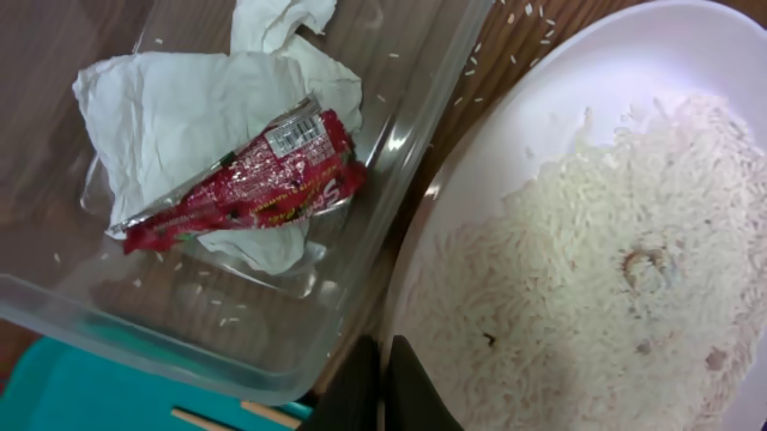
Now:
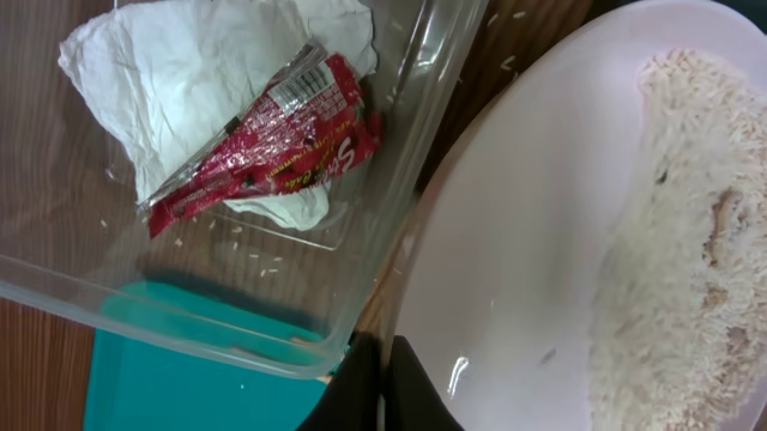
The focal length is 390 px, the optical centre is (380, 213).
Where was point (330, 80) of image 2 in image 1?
[321, 131]
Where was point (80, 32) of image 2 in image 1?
[100, 66]
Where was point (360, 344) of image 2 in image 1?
on the gripper
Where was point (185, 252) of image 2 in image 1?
[142, 293]
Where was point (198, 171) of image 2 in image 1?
[183, 199]
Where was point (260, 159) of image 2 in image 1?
[246, 196]
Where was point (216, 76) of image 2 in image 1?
[218, 117]
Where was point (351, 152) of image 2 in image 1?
[336, 191]
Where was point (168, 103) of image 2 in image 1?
[164, 140]
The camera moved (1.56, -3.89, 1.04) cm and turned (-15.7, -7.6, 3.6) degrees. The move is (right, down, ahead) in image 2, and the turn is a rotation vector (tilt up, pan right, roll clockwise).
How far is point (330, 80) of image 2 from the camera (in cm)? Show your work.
In image 1: (321, 131)
Lens distortion: small
With the camera's turn undone = (321, 131) rotated by (15.7, 7.6, -3.6) degrees = (361, 14)
Shift in y = 14 - 80 = -66 px
Pixels from centre = 14 - 213 = -199 px
Depth = (focal length * move down - pixels from centre * move ahead) / shift = (390 * (-3.89) - (-199) * 1.04) / (-66) = (-1517.1 - (-206.96)) / (-66) = -1310.14 / (-66) = 19.9 cm
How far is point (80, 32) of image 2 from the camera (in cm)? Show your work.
In image 1: (100, 66)
Lens distortion: small
With the camera's turn undone = (100, 66) rotated by (15.7, 7.6, -3.6) degrees = (127, -34)
Shift in y = -34 - 32 = -66 px
Pixels from centre = -34 - 213 = -247 px
Depth = (focal length * move down - pixels from centre * move ahead) / shift = (390 * (-3.89) - (-247) * 1.04) / (-66) = (-1517.1 - (-256.88)) / (-66) = -1260.22 / (-66) = 19.1 cm
